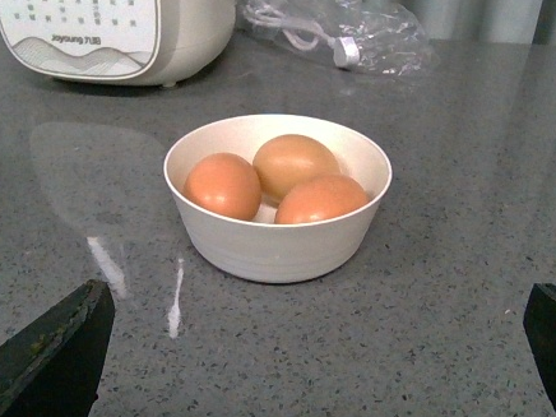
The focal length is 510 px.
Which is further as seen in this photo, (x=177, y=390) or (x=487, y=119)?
(x=487, y=119)

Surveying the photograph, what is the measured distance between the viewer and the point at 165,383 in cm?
20.6

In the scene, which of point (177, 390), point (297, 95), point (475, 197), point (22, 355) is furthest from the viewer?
point (297, 95)

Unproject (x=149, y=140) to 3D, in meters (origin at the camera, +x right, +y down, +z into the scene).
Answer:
(-0.099, -0.052, 0.389)

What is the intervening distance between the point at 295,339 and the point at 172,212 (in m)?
0.121

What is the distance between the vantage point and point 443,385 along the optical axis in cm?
20.7

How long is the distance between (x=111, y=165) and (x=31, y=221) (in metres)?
0.075

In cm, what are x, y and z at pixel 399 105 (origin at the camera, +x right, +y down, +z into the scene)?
(11.2, -9.5, 46.5)

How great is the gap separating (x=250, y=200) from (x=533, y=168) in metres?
0.224

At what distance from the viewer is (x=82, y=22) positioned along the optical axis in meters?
0.407

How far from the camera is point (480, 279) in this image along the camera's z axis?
26.2 centimetres

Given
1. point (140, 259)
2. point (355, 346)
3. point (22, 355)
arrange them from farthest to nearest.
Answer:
point (140, 259) → point (355, 346) → point (22, 355)

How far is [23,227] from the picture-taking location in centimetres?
29.2

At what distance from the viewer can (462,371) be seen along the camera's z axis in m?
0.214

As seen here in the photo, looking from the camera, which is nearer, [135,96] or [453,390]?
[453,390]

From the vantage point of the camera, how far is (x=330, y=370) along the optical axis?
212 mm

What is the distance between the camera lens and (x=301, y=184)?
259mm

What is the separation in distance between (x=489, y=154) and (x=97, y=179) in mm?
285

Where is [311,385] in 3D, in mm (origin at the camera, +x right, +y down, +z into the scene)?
(13, 71, 206)

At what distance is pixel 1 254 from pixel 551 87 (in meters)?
0.518

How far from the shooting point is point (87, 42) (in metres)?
0.416

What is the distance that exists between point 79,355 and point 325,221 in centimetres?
14.6

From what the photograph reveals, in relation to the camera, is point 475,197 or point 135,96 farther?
point 135,96
